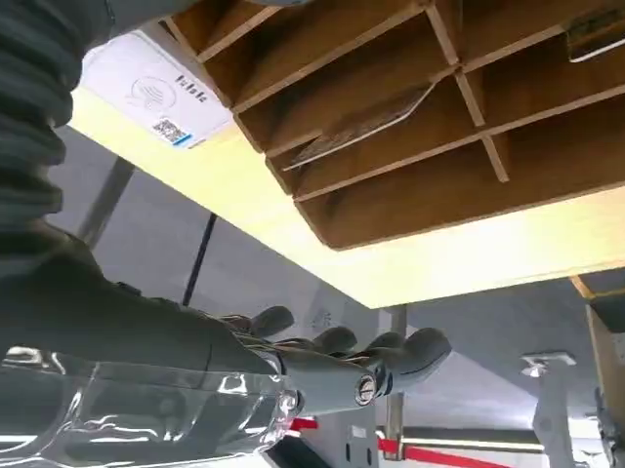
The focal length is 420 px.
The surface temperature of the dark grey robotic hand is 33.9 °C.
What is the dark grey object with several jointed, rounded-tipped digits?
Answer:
A robotic hand
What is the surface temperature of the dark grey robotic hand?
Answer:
33.9 °C
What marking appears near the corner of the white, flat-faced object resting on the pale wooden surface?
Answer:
It bears a square black-and-white code resembling a QR code beside a blue patch.
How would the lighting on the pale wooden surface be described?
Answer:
Bright, nearly overexposed
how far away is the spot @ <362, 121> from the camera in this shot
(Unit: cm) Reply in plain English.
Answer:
That's 17.0 centimetres.
